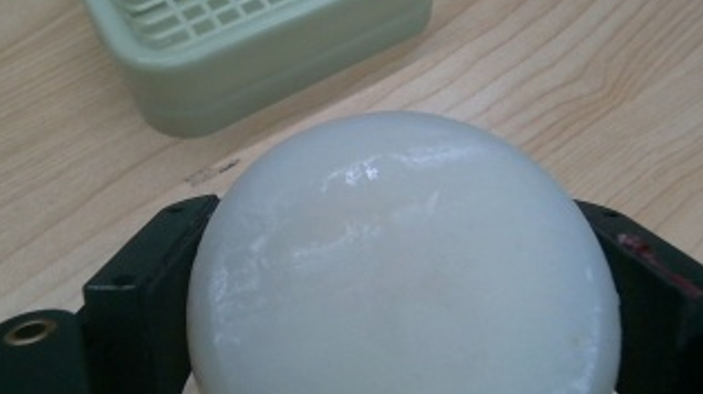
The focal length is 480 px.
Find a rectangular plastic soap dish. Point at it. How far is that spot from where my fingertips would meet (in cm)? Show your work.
Where the fingertips would meet: at (378, 231), depth ≈ 11.4 cm
Rectangular plastic soap dish: at (256, 18), depth ≈ 14.9 cm
Forward = object depth − fingertip depth = 14.9 − 11.4 = 3.5 cm
Right of the fingertips ≈ -3.5 cm
Down from the fingertips ≈ -6.3 cm
Total distance = √(forward² + right² + down²) = √(3.5² + (-3.5)² + (-6.3)²) = 8.0 cm
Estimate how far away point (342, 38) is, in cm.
16.8
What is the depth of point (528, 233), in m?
0.071
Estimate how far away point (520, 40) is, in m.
0.190
